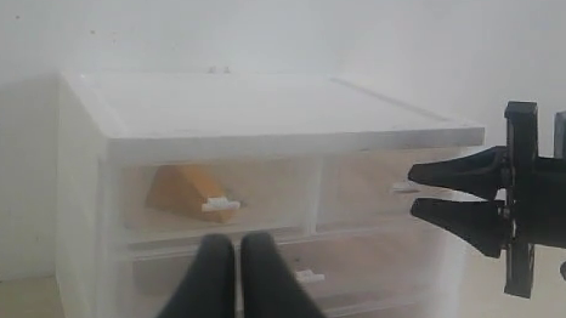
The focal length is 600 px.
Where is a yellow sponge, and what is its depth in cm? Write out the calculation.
Position in the image: (184, 189)
Opposite edges: (189, 218), (203, 167)
Apparent span = √((203 − 189)² + (218 − 167)²) = 53 px
True span ≈ 3.9 cm
Distance from the camera = focal length × true span ÷ apparent span = 600 × 3.9 ÷ 53 = 44.2 cm
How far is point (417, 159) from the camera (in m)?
0.51
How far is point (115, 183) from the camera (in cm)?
40.4
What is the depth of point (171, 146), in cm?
40.8
